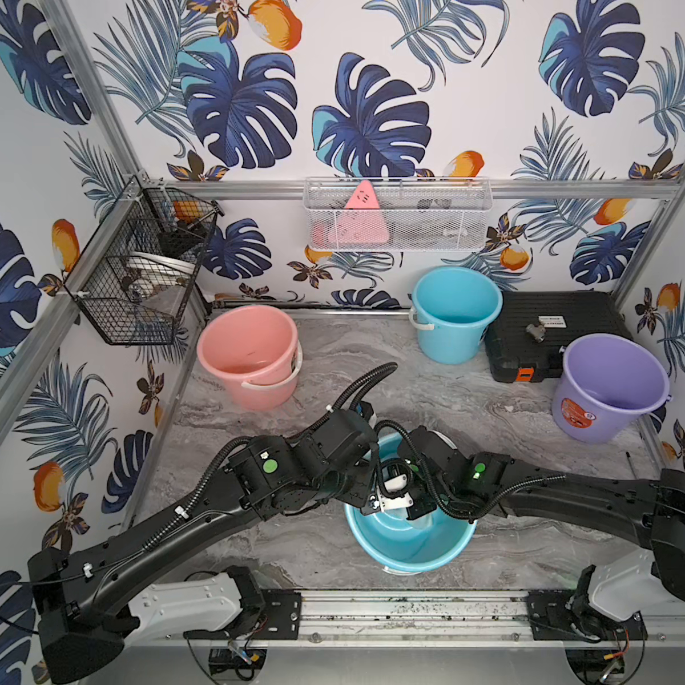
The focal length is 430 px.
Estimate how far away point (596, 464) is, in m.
0.95
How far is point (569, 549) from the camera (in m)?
0.84
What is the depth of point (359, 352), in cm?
115.6
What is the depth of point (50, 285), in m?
0.71
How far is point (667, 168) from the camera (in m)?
0.93
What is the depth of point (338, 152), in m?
0.90
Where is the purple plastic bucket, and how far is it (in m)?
(606, 382), 0.882 m
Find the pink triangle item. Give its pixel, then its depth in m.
(361, 222), 0.902 m
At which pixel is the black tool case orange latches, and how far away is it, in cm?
(526, 340), 108.2 cm
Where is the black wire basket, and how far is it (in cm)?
(136, 282), 84.6 cm
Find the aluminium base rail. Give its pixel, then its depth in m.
(329, 618), 0.770 m
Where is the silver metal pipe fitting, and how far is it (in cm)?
(538, 332), 107.7 cm
